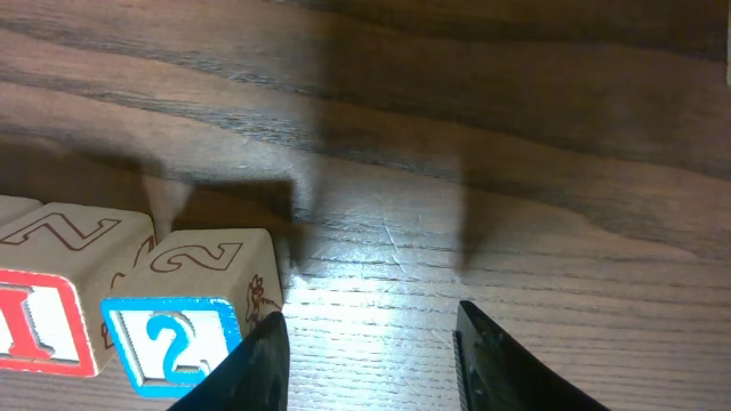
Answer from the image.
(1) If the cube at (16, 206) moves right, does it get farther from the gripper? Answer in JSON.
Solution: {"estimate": false}
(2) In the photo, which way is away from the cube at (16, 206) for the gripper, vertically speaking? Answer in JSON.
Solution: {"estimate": "down"}
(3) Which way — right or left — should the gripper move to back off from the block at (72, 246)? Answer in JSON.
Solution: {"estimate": "right"}
